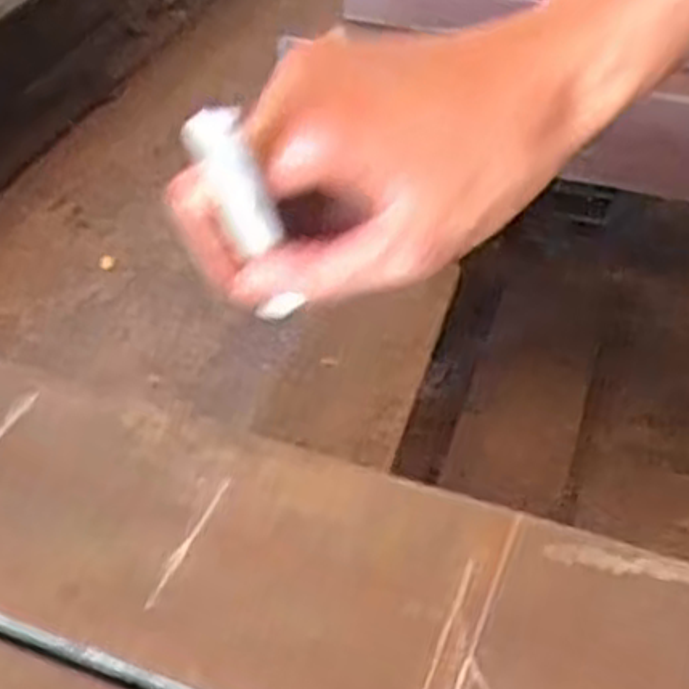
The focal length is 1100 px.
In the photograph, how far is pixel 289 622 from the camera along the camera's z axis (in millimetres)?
572

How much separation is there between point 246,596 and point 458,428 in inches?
58.86

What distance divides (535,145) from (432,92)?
35 mm

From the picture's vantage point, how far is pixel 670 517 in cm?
210.0

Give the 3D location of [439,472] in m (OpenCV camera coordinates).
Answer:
(0.174, 0.238, 2.053)

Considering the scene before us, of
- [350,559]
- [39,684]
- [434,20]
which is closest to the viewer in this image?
[39,684]

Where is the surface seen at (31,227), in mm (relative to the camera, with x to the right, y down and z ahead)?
(-683, -256, 2344)

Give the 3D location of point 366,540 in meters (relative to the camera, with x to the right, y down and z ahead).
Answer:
(0.012, 0.110, 0.617)

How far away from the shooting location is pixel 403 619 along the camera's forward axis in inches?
22.87

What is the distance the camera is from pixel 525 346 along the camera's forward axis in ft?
7.44

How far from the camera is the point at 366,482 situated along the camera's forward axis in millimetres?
649

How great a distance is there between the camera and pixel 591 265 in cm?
211.5

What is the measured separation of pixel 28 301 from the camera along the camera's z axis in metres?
2.18

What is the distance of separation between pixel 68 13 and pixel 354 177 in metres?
2.16

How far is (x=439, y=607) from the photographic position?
0.58 meters

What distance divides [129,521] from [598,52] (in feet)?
1.28

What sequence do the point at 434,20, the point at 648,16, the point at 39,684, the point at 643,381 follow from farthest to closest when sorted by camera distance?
the point at 643,381
the point at 434,20
the point at 39,684
the point at 648,16

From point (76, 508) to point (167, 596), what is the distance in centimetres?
8.5

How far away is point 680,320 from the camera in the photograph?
7.459ft

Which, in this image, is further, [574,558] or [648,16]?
[574,558]

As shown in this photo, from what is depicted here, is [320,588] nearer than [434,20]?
Yes

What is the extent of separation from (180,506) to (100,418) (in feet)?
0.32

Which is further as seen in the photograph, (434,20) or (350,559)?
(434,20)
